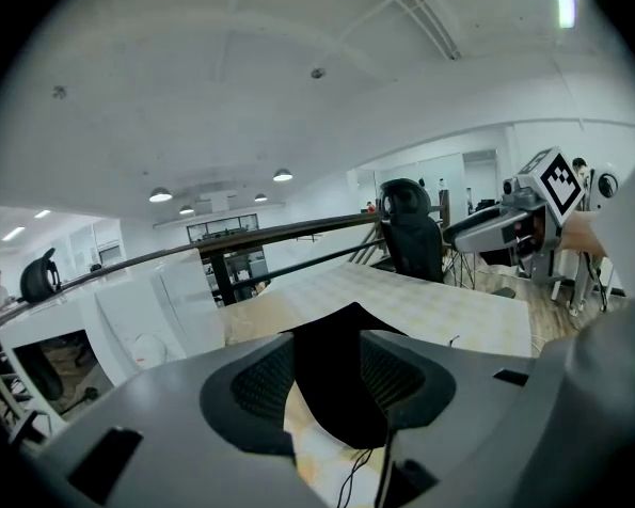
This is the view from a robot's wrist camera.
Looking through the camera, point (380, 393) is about 6 cm away.
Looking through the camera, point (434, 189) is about 361 cm away.
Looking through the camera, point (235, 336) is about 39 cm away.
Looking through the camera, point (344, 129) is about 309 cm away.
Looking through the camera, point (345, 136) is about 317 cm away.
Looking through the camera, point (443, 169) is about 328 cm away.
